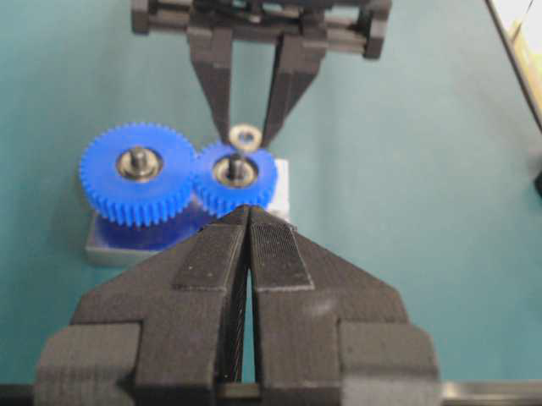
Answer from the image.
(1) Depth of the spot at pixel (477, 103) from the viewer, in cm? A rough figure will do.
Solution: Roughly 56 cm from the viewpoint.
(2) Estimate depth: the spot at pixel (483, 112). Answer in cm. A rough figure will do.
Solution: 55 cm or so.
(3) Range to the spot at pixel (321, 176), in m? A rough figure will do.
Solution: It's about 0.48 m away.
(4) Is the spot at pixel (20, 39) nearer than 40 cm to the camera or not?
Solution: no
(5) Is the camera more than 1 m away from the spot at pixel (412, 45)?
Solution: no
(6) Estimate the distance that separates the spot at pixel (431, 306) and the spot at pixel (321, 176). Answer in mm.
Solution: ~146 mm
